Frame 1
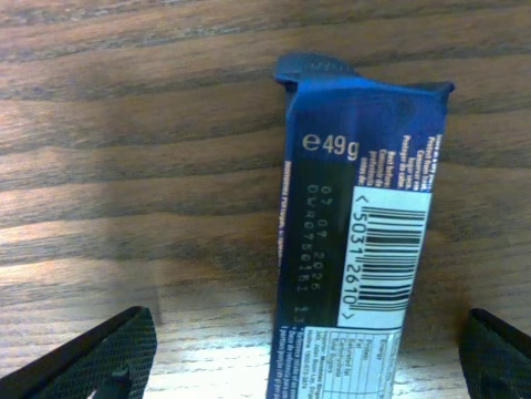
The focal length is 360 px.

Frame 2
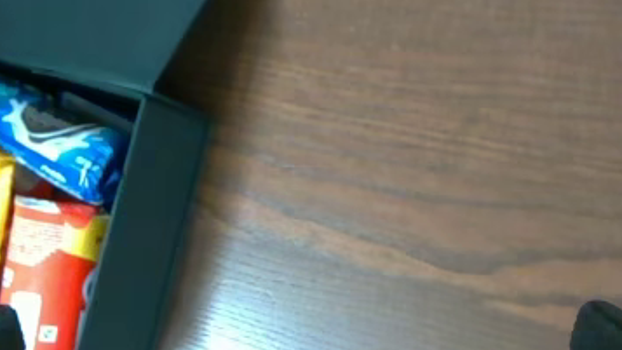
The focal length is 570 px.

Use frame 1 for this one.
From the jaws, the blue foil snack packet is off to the right as seen in the photo.
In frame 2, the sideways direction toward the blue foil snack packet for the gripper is left.
